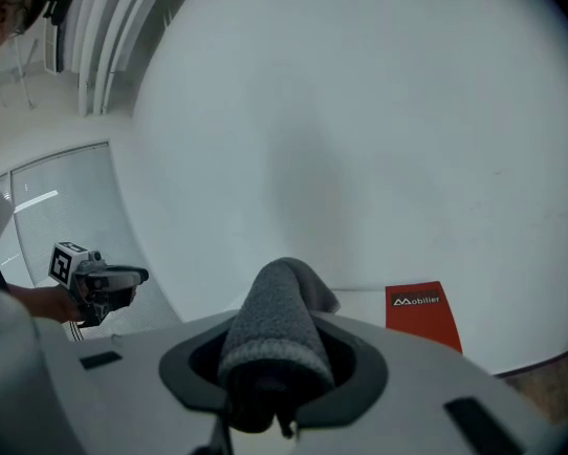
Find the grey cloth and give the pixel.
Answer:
(275,323)

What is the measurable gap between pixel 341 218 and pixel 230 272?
663 mm

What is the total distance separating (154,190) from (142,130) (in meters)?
0.52

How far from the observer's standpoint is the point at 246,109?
19.00 inches

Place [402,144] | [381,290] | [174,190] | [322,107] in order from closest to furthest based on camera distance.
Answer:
[402,144] < [322,107] < [381,290] < [174,190]

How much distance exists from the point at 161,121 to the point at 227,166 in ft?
2.21

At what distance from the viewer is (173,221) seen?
894 mm

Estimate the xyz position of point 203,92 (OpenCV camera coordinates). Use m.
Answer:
(-0.351, -0.610, 0.537)

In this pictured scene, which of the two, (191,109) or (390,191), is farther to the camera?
(191,109)

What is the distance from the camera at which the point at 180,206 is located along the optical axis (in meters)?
0.83

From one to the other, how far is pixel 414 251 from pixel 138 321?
6.491 feet

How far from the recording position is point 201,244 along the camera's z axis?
0.86m

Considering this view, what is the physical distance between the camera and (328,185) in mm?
448

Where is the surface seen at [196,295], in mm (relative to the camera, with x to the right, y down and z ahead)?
(-678, 527, 1070)

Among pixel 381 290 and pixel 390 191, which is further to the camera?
pixel 381 290

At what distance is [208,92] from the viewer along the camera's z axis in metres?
0.53

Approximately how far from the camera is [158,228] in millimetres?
984

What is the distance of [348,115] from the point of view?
35.1cm
